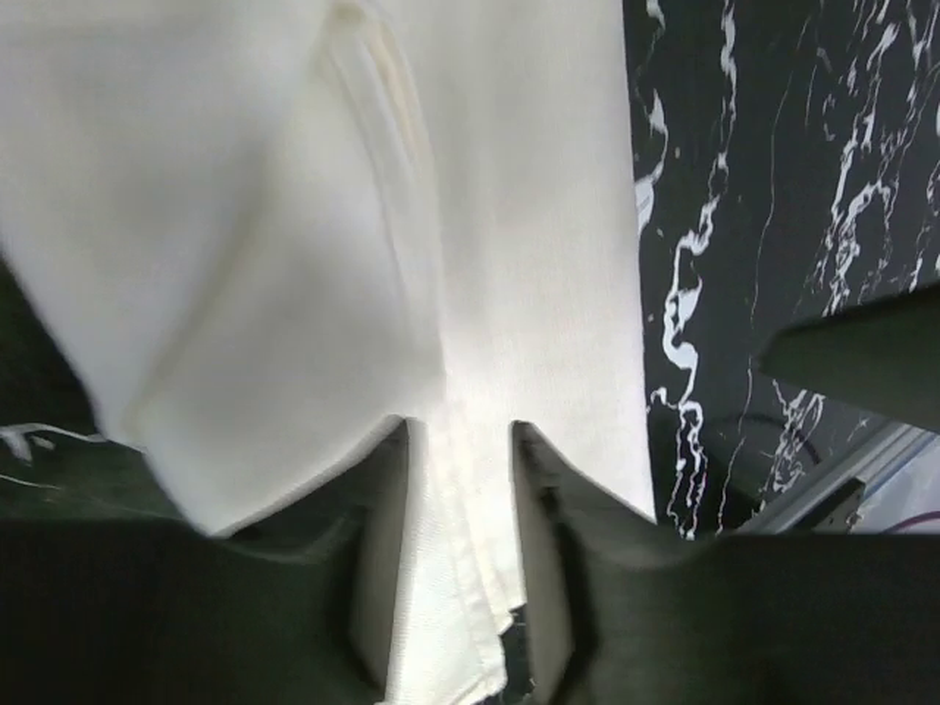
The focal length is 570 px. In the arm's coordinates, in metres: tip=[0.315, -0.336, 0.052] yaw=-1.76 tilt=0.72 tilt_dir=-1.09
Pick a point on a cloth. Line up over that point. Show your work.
Cloth: at (295, 226)
Going straight down, the gripper lands at: (405, 384)
Offset right in the picture ≈ -0.028 m
Offset up in the picture ≈ 0.052 m
Picture right, in the arm's axes = (cos(yaw), sin(yaw)) = (cos(-1.76), sin(-1.76)) = (-0.188, -0.982)
Picture up, in the arm's axes = (-sin(yaw), cos(yaw)) = (0.982, -0.188)
Move = offset right · picture right + offset up · picture up = -0.028 · (-0.188, -0.982) + 0.052 · (0.982, -0.188) = (0.056, 0.018) m
Goal = tip + move = (0.315, -0.336) + (0.056, 0.018) = (0.371, -0.318) m
Length of the move = √(0.056² + 0.018²) = 0.059 m
Lined up before the move (within 0.02 m)? 0.059 ≥ 0.02, so no
